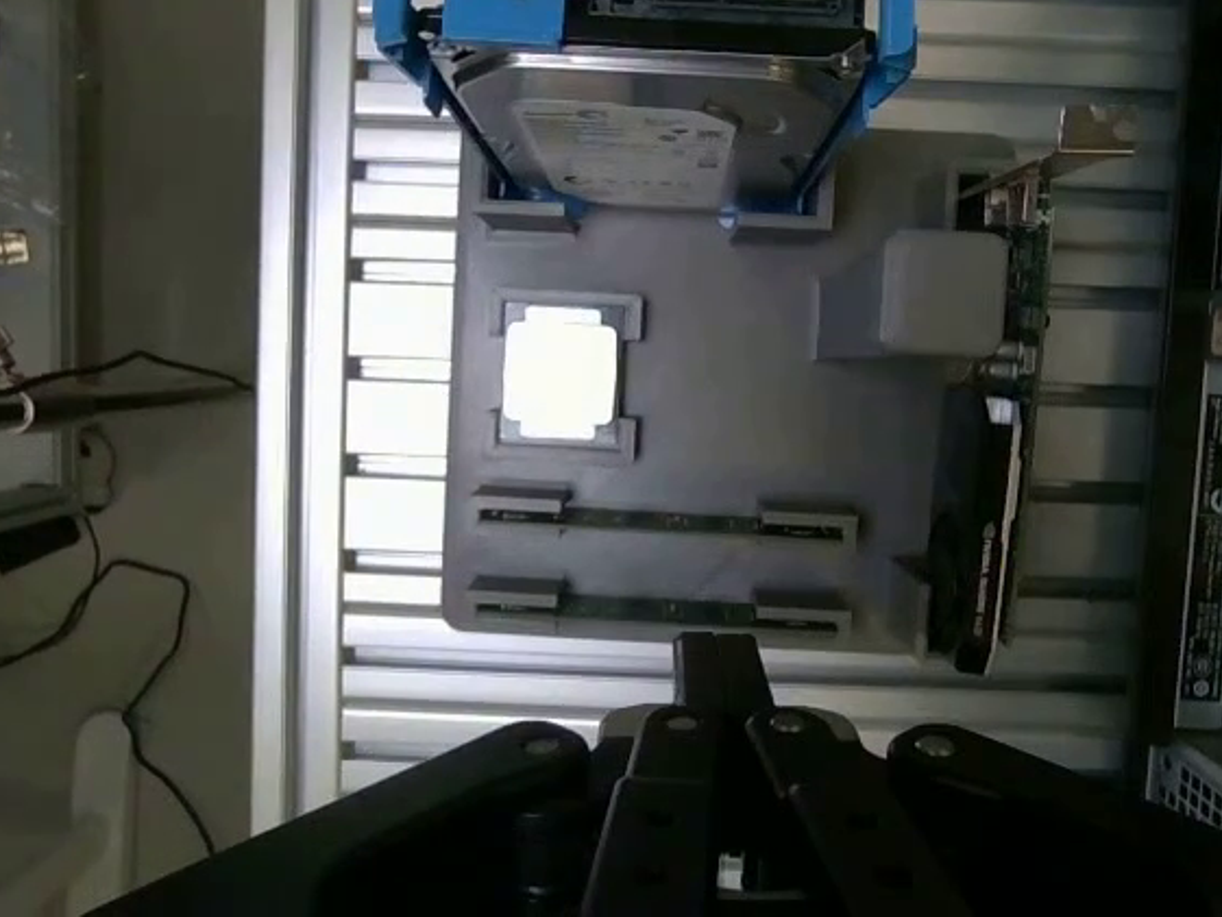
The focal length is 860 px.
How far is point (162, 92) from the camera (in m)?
1.148
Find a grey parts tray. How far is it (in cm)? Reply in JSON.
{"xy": [826, 417], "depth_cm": 33.6}
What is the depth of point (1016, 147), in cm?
33.6
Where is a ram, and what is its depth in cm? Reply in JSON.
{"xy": [656, 615], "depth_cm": 33.7}
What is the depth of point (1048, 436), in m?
0.341
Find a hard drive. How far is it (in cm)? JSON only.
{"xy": [645, 131], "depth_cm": 23.4}
